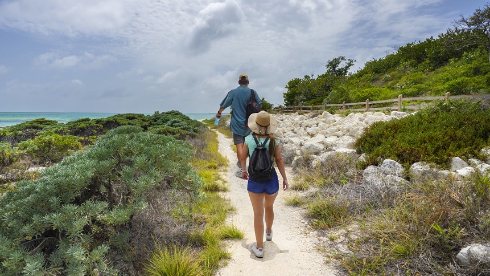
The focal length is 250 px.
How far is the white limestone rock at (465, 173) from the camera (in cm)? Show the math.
Edges: (455, 176), (474, 170)
True span: about 26.8 cm
Apparent span = sqrt((474 - 455)^2 + (176 - 170)^2) = 20 px
Distance = focal length * true span / apparent span = 250 * 26.8 / 20 = 335.0 cm
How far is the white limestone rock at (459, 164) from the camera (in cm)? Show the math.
Edges: (450, 165), (468, 165)
True span: about 29.3 cm
Apparent span = 468 - 450 = 18 px
Distance = focal length * true span / apparent span = 250 * 29.3 / 18 = 406.9 cm
